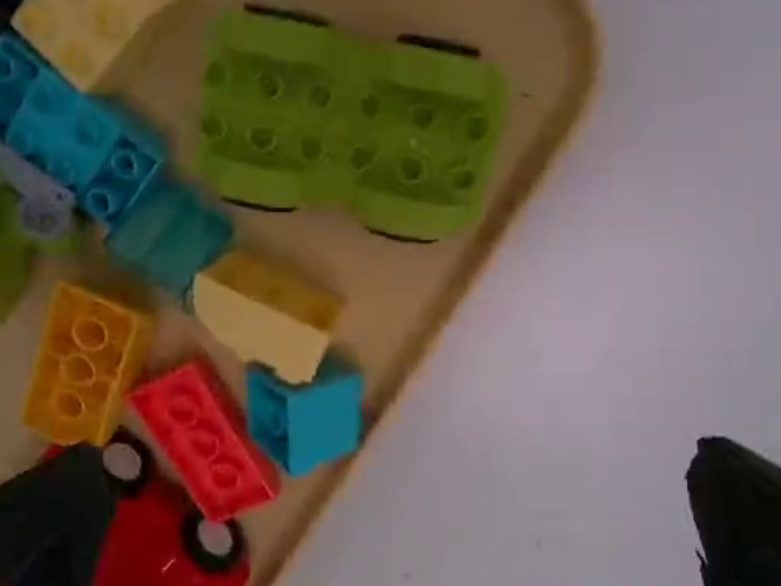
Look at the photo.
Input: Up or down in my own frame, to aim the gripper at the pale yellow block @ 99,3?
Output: In the tool frame, the vertical direction toward the pale yellow block @ 99,3 is up.
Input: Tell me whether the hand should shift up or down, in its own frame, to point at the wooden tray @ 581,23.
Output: In the gripper's frame, the vertical direction toward the wooden tray @ 581,23 is up.
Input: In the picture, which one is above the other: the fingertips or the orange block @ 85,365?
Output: In the picture, the orange block @ 85,365 is above the fingertips.
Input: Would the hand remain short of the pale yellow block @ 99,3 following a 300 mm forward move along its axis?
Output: nope
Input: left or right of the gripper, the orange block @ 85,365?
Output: Left, no doubt.
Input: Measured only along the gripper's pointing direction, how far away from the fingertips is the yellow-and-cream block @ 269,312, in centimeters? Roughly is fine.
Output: Estimated 9 cm.
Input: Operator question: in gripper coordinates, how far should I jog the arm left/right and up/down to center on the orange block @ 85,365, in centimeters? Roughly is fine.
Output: To line the gripper up with the orange block @ 85,365 in its own frame, it should move 11 cm to the left and 6 cm down.
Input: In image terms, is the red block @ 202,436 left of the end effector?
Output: yep
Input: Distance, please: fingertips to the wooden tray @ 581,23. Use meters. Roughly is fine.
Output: Looks like 0.15 m.
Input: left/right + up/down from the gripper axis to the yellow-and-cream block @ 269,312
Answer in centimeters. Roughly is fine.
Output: Move the gripper 4 cm to the left and 3 cm down.
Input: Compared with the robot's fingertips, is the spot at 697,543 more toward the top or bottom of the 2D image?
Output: The spot at 697,543 is closer to the bottom edge than the robot's fingertips.
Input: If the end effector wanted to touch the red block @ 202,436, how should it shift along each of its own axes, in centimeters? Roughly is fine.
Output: Measured from the fingertips in gripper coordinates, the red block @ 202,436 lies 8 cm to the left, 9 cm down and 11 cm forward.
